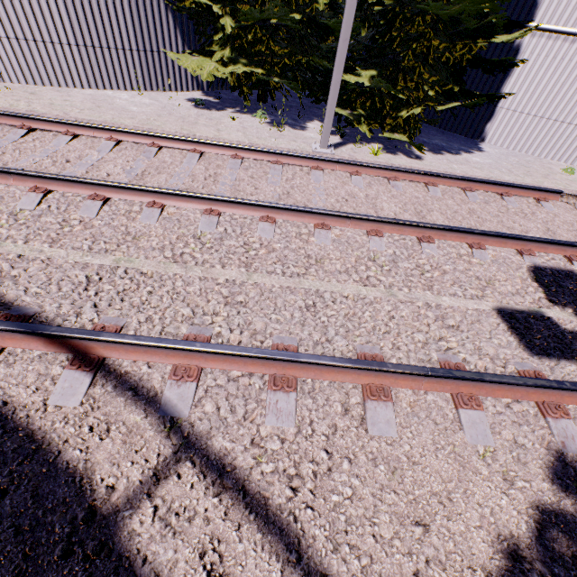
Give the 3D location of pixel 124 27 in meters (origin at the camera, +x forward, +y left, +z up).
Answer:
(7.77, 4.41, 7.03)

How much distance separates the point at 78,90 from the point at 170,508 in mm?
10690

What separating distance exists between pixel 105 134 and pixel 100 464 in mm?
5831

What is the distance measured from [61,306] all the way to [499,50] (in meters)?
12.1

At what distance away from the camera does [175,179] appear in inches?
186

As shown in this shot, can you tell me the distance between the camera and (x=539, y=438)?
91.4 inches

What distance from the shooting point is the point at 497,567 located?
173 cm

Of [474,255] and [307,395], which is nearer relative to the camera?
[307,395]

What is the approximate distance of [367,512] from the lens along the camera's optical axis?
184cm

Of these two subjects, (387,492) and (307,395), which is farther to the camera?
(307,395)

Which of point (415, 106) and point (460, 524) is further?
point (415, 106)

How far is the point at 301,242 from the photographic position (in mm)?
3916

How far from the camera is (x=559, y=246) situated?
4367 mm

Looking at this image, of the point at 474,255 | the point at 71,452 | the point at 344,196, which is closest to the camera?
the point at 71,452

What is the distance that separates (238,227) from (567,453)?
156 inches

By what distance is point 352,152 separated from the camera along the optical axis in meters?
7.16

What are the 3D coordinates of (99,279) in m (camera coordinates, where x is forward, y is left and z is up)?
(3.07, 2.01, 0.10)

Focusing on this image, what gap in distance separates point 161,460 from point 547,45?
12.3m

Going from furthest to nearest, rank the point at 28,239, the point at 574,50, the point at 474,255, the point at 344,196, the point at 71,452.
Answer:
the point at 574,50, the point at 344,196, the point at 474,255, the point at 28,239, the point at 71,452

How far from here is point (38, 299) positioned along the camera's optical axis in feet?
8.87

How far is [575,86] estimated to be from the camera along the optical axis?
782 cm

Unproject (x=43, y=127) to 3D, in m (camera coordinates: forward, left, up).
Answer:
(5.36, 4.55, 2.99)

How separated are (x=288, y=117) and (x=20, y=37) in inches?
276
